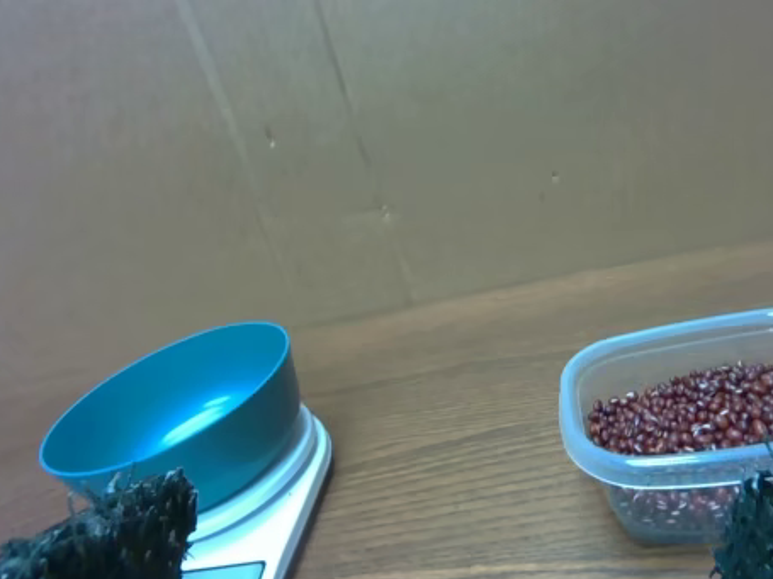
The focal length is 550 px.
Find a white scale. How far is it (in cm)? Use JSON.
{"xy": [245, 540], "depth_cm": 34.3}
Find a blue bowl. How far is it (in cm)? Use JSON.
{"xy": [192, 410], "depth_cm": 44.5}
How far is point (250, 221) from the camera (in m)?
0.64
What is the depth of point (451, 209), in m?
0.61
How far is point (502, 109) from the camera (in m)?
0.56
